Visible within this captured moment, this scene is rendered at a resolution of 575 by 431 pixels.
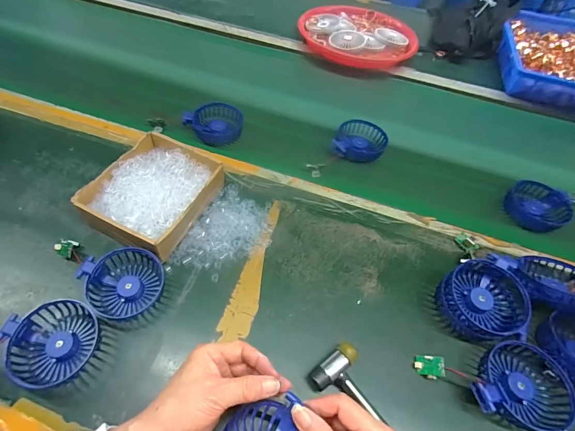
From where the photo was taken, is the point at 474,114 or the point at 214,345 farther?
the point at 474,114

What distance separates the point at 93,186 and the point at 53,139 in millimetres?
184

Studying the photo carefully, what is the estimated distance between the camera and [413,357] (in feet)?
1.331

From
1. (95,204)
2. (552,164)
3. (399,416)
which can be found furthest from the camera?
(552,164)

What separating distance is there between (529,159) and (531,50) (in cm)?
24.9

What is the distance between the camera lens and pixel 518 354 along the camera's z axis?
419 mm

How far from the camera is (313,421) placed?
27.5 centimetres

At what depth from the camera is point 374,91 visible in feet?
2.492

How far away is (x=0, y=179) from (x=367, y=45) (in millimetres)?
789

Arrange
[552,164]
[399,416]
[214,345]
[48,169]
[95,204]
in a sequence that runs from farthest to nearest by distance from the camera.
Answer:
[552,164], [48,169], [95,204], [399,416], [214,345]

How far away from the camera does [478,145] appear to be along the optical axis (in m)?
0.766

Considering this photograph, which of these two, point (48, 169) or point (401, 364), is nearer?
point (401, 364)

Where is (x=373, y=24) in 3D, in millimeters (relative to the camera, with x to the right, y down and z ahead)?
(217, -491, 862)

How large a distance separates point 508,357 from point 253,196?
385mm

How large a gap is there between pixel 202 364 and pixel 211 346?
0.71 inches

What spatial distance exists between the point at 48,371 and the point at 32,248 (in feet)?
0.567

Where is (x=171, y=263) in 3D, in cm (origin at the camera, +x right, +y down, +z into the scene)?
(-15.8, 6.5, 42.9)

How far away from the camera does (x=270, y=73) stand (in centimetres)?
75.3

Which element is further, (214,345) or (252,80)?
(252,80)

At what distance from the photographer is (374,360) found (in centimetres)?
39.9

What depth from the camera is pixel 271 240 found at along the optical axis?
467 mm

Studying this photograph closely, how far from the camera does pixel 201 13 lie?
2.704 feet

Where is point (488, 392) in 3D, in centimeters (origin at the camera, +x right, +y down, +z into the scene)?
(21.0, 18.7, 36.5)
